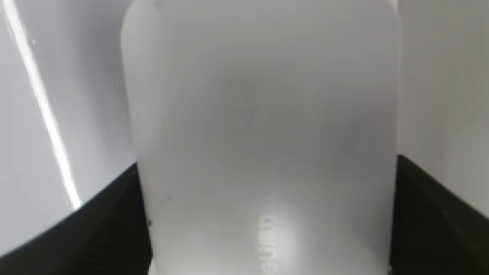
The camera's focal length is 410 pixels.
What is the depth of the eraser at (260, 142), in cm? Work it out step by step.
Physical size ~ 5.9 cm
Edge pixels: (134, 142), (395, 142)
Size in the image = 395 - 134 = 261 px
Depth = focal length * physical size / size in the image = 410 * 5.9 / 261 = 9.3 cm
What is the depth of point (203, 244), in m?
0.103
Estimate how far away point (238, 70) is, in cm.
8.8
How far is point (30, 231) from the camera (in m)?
0.162
